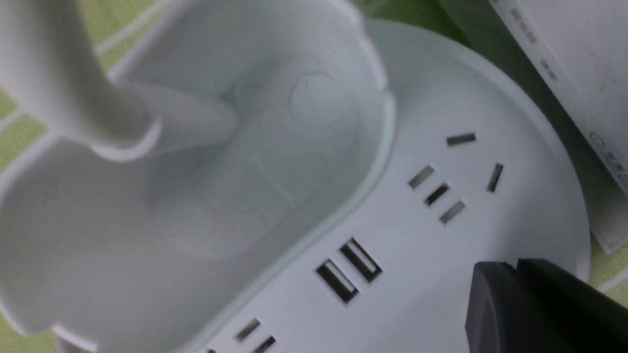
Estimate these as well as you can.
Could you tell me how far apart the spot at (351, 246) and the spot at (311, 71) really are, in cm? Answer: 4.6
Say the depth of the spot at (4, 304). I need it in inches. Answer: 3.0
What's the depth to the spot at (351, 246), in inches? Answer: 5.1
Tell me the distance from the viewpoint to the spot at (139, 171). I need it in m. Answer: 0.121
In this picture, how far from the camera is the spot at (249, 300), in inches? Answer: 5.0
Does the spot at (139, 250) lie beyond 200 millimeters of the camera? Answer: No.
